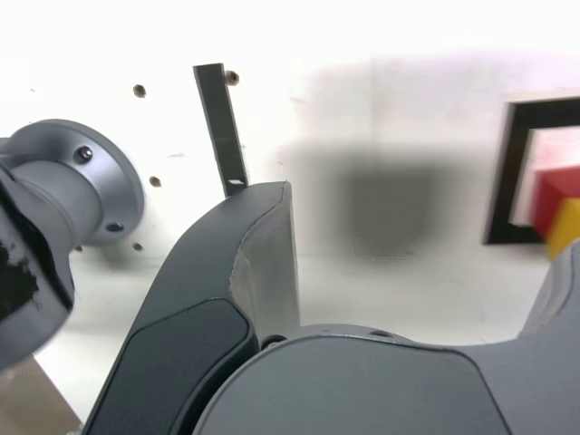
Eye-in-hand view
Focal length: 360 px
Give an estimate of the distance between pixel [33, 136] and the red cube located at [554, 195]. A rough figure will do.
About 34 cm
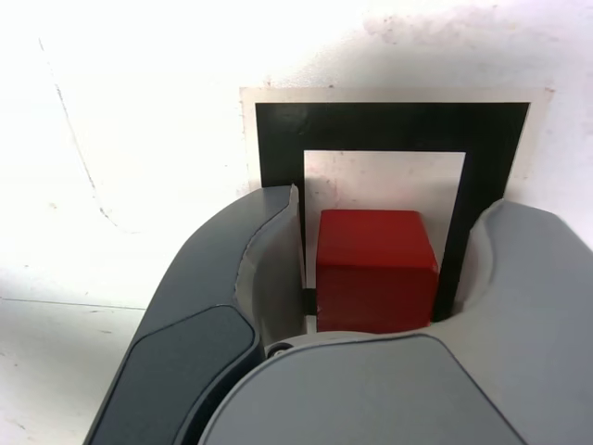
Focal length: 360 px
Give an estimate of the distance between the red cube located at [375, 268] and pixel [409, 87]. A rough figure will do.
About 6 cm
